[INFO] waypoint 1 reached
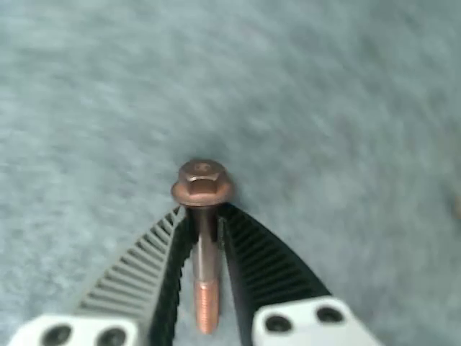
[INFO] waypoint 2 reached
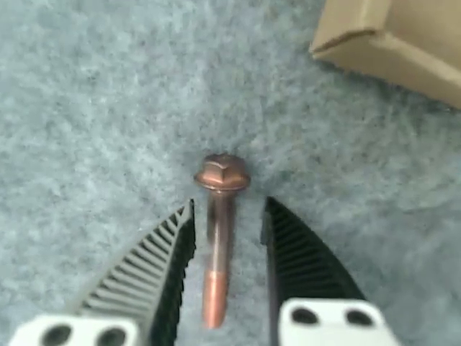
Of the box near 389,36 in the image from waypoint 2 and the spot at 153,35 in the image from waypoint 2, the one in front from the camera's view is the box near 389,36 in the image from waypoint 2.
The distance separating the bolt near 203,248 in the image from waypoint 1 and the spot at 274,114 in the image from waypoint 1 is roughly 2.1 in.
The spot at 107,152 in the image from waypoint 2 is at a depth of 5.1 in.
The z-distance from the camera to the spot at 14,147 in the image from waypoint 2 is 5.1 in.
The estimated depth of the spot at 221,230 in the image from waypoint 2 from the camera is 4.8 in.
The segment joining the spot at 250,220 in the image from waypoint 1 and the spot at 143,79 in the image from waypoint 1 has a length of 2.3 in.
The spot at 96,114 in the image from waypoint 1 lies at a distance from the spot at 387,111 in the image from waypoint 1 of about 3.8 in.
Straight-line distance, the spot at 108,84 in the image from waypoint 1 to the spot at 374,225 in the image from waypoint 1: 4.2 in.
